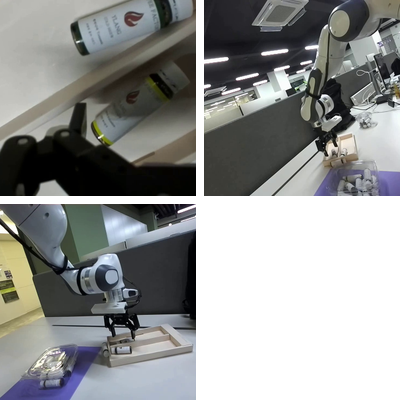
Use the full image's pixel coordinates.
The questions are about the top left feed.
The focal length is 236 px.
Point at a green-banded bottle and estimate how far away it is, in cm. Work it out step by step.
Position in the image: (122, 22)
Edges: (126, 2), (139, 36)
Size in pixels = √((139 − 126)² + (36 − 2)²) = 36 px
Actual size ≈ 2.3 cm
Distance from the camera = focal length × actual size ÷ size in pixels = 236 × 2.3 ÷ 36 = 15.1 cm
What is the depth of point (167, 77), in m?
0.162
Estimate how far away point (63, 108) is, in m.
0.168
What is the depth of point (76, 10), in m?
0.166
